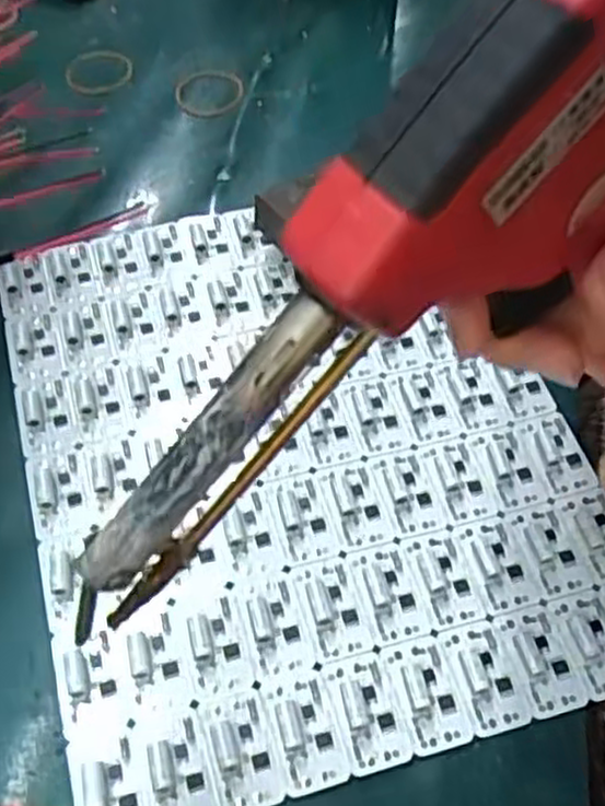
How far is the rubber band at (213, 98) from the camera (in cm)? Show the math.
Opposite edges: (174, 95), (243, 95)
Physical size ≈ 3.5 cm
Size in pixels = 243 - 174 = 69 px
Focal length ≈ 820 px
Distance from the camera = focal length · physical size / size in pixels = 820 · 3.5 / 69 = 41.6 cm
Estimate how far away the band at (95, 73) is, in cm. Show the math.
Opposite edges: (65, 73), (133, 72)
Physical size ≈ 3.5 cm
Size in pixels = √((133 - 65)² + (73 - 72)²) = 68 px
Distance from the camera = focal length · physical size / size in pixels = 820 · 3.5 / 68 = 42.2 cm
